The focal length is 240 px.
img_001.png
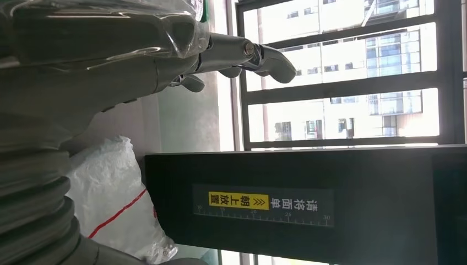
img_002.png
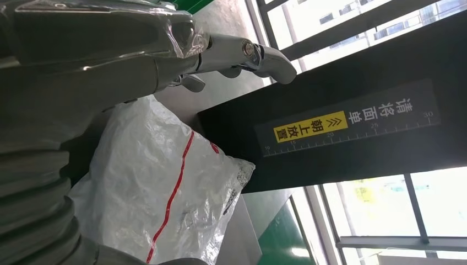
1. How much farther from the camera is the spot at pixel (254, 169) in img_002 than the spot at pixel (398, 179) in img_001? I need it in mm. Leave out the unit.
72
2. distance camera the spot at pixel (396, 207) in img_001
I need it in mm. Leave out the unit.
254
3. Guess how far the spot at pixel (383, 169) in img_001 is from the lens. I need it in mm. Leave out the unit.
258
